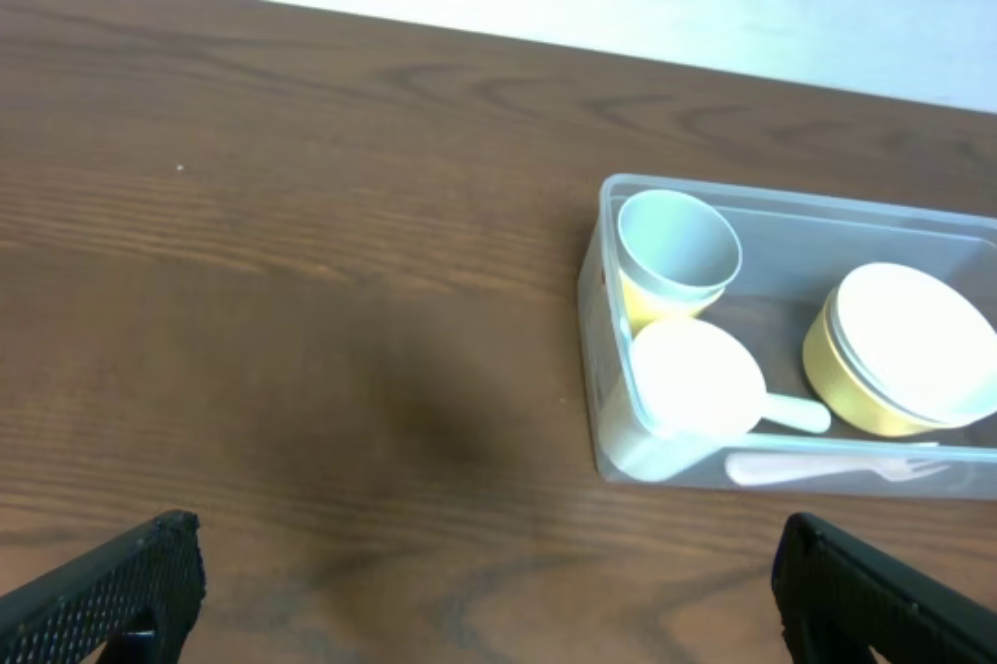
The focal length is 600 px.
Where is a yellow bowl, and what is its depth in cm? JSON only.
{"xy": [852, 399], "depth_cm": 39.1}
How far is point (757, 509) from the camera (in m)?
0.378
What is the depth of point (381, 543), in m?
0.332
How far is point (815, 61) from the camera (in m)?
0.645
